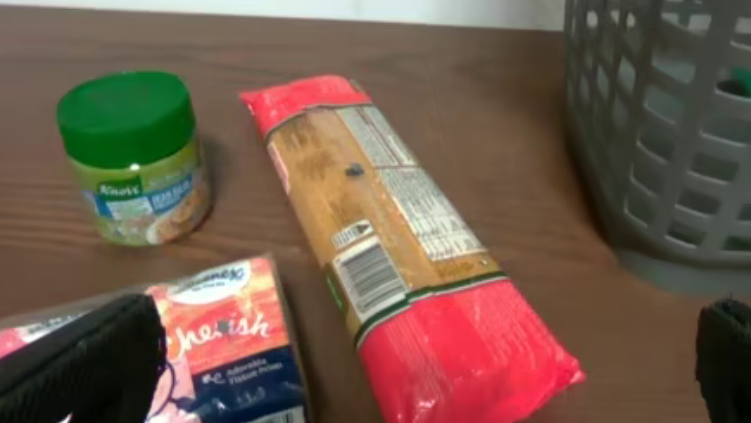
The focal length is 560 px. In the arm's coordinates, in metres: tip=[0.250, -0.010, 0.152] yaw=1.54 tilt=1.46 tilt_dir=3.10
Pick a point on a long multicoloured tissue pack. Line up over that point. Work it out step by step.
Long multicoloured tissue pack: pixel (232, 353)
Where the gripper would land: below the image
Gap right in the image ≈ -0.067 m
Gap up in the image ≈ 0.070 m
Image right, in the arm's axes = (cos(yaw), sin(yaw)) = (cos(1.54), sin(1.54)) = (0.031, 1.000)
Image up, in the arm's axes = (-sin(yaw), cos(yaw)) = (-1.000, 0.031)
Move = gap right × image right + gap up × image up = -0.067 × (0.031, 1.000) + 0.070 × (-1.000, 0.031) = (-0.072, -0.065) m
Target = tip + move = (0.250, -0.010) + (-0.072, -0.065) = (0.178, -0.075) m
Length of the move = √((-0.072)² + (-0.065)²) = 0.097 m
Already lined up (within 0.02 m)? 0.097 ≥ 0.02, so no
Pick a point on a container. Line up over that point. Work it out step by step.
Container: pixel (125, 113)
Where the gripper would land: below the image
Gap right in the image ≈ -0.154 m
Gap up in the image ≈ 0.187 m
Image right, in the arm's axes = (cos(yaw), sin(yaw)) = (cos(1.54), sin(1.54)) = (0.031, 1.000)
Image up, in the arm's axes = (-sin(yaw), cos(yaw)) = (-1.000, 0.031)
Move = gap right × image right + gap up × image up = -0.154 × (0.031, 1.000) + 0.187 × (-1.000, 0.031) = (-0.192, -0.148) m
Target = tip + move = (0.250, -0.010) + (-0.192, -0.148) = (0.058, -0.158) m
Length of the move = √((-0.192)² + (-0.148)²) = 0.242 m
Already lined up (within 0.02 m)? 0.242 ≥ 0.02, so no
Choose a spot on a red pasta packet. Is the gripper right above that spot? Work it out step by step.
Red pasta packet: pixel (467, 361)
Where the gripper would land: below the image
Gap right in the image ≈ 0.024 m
Gap up in the image ≈ 0.086 m
Image right, in the arm's axes = (cos(yaw), sin(yaw)) = (cos(1.54), sin(1.54)) = (0.031, 1.000)
Image up, in the arm's axes = (-sin(yaw), cos(yaw)) = (-1.000, 0.031)
Move = gap right × image right + gap up × image up = 0.024 × (0.031, 1.000) + 0.086 × (-1.000, 0.031) = (-0.085, 0.027) m
Target = tip + move = (0.250, -0.010) + (-0.085, 0.027) = (0.165, 0.017) m
Length of the move = √((-0.085)² + 0.027²) = 0.089 m
Lined up (within 0.02 m)? 0.089 ≥ 0.02, so no
